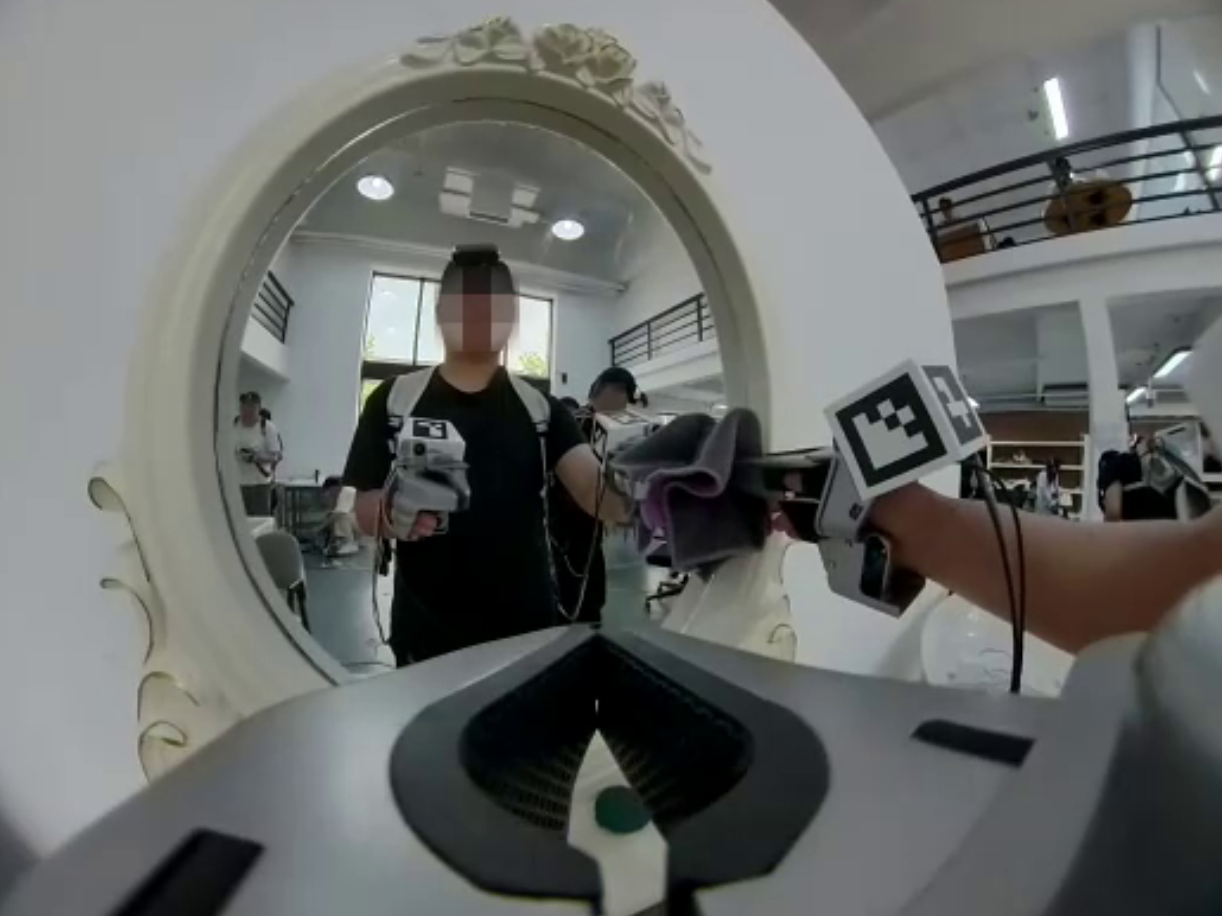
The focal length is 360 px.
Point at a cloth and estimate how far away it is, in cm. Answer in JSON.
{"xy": [703, 499], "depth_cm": 30.0}
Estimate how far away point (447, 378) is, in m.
0.785
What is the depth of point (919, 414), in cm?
15.9
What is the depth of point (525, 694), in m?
0.074
